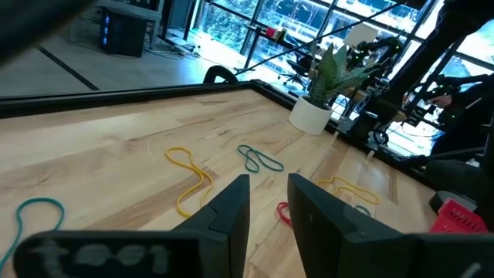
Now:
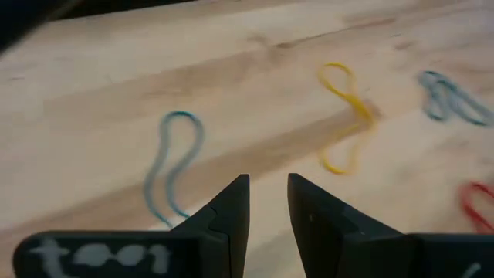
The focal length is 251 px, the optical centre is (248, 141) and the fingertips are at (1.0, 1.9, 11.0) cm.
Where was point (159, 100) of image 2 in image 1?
[14, 192]
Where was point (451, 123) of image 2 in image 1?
[263, 173]
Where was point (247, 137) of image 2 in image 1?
[110, 208]
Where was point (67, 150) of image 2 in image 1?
out of view
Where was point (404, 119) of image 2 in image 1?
[232, 175]
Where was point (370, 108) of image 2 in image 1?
[208, 172]
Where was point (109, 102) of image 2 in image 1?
out of view
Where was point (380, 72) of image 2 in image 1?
[210, 149]
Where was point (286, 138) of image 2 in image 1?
[147, 202]
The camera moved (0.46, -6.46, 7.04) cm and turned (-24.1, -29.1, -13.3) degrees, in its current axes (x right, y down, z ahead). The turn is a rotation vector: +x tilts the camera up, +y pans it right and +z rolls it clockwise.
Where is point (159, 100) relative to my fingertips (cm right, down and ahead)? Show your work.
In image 1: (14, 192)
Lens distortion: small
Corrected for the turn = (14, 192) rotated by (24.1, 29.1, 13.3) degrees = (189, 53)
Disparity in y = 53 - 100 = -47 px
Pixels from centre = 53 - 141 = -88 px
Depth = (focal length * move down - pixels from centre * move ahead) / disparity = (251 * (-6.46) - (-88) * 7.04) / (-47) = (-1621.46 - (-619.52)) / (-47) = -1001.94 / (-47) = 21.3 cm
Right of the camera = (x - centre x) * depth / focal length = (159 - 248) * 21.3 / 251 = -7.6 cm
Down from the camera = (y - centre y) * depth / focal length = (100 - 141) * 21.3 / 251 = -3.5 cm
Offset = (right, down, depth) - fingertips = (-7.6, -3.5, 21.3) - (1.0, 1.9, 11.0) = (-8.6, -5.4, 10.3) cm
Between the fingers? no
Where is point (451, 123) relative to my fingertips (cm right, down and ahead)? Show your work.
In image 1: (263, 173)
Lens distortion: small
Corrected for the turn = (263, 173) rotated by (24.1, 29.1, 13.3) degrees = (416, 80)
Disparity in y = 80 - 123 = -43 px
Pixels from centre = 80 - 141 = -61 px
Depth = (focal length * move down - pixels from centre * move ahead) / disparity = (251 * (-6.46) - (-61) * 7.04) / (-43) = (-1621.46 - (-429.44)) / (-43) = -1192.02 / (-43) = 27.7 cm
Right of the camera ~ 22.8 cm
Down from the camera ~ -2.0 cm
Offset = (right, down, depth) - fingertips = (22.8, -2.0, 27.7) - (1.0, 1.9, 11.0) = (21.8, -3.9, 16.7) cm
Between the fingers? no
